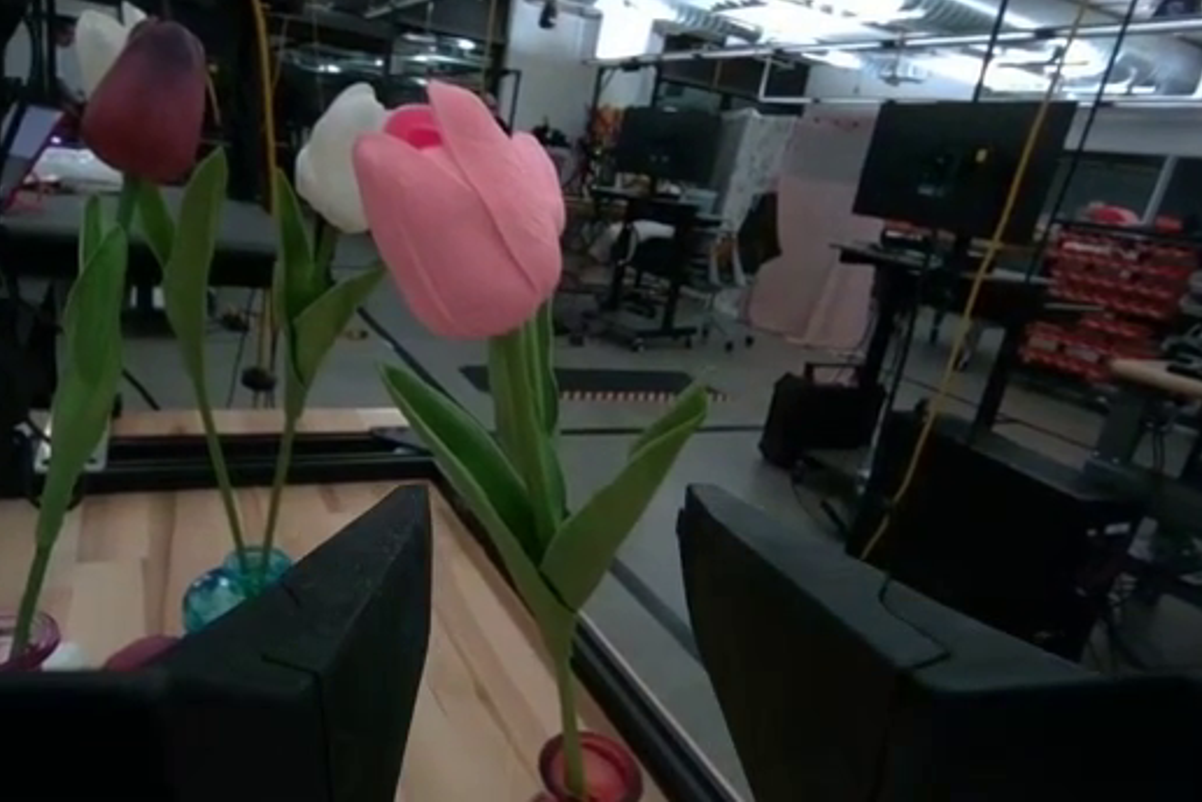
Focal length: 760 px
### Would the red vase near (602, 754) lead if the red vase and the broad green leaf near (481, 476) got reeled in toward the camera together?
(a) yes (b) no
(b)

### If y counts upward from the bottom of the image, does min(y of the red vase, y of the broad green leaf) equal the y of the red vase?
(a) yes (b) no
(a)

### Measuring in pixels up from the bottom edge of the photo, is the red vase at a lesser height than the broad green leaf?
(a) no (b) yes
(b)

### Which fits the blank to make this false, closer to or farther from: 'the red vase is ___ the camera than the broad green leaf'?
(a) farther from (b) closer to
(b)

